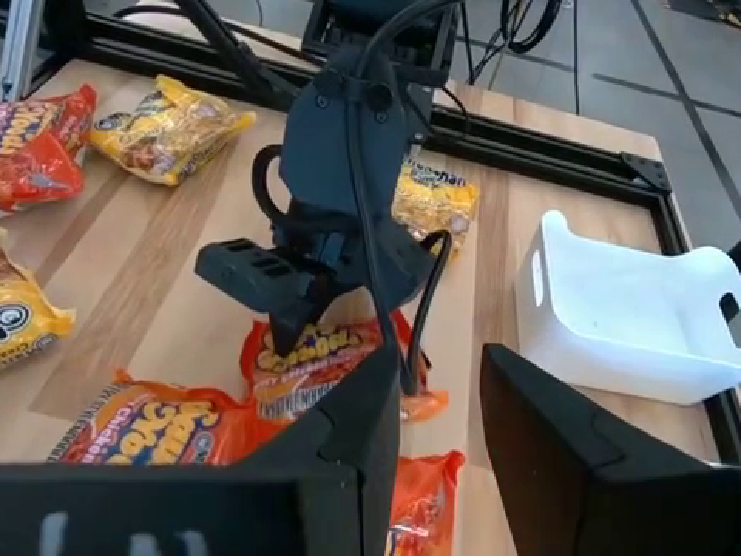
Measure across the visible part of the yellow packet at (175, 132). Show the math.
Actual size ≈ 8.7 cm
Edge pixels: (147, 97), (201, 164)
Apparent size = √((201 − 147)² + (164 − 97)²) = 86 px
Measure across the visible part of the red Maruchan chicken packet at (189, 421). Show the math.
Actual size ≈ 11.7 cm
Edge pixels: (83, 416), (274, 425)
Apparent size = √((274 − 83)² + (425 − 416)²) = 191 px
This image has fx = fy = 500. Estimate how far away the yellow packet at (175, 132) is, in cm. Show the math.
Distance from the camera = focal length × actual size / apparent size = 500 × 8.7 / 86 = 50.6 cm
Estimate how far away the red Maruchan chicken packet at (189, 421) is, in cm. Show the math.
Distance from the camera = focal length × actual size / apparent size = 500 × 11.7 / 191 = 30.6 cm
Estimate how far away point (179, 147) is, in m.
0.467
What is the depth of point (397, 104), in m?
0.237
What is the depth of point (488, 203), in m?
0.581
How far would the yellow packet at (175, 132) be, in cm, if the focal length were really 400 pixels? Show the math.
Distance from the camera = focal length × actual size / apparent size = 400 × 8.7 / 86 = 40.5 cm
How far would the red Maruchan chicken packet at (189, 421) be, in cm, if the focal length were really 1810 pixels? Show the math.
Distance from the camera = focal length × actual size / apparent size = 1810 × 11.7 / 191 = 110.9 cm
